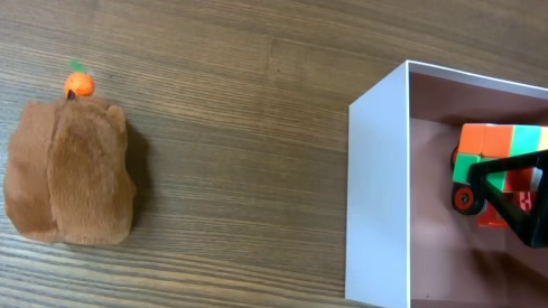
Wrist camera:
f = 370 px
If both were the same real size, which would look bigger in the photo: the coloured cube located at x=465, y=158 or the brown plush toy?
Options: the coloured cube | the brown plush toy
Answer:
the brown plush toy
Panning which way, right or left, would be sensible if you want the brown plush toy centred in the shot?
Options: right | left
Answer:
left
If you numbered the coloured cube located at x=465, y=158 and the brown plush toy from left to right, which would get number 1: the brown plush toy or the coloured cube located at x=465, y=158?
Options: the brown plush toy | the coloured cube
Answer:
the brown plush toy
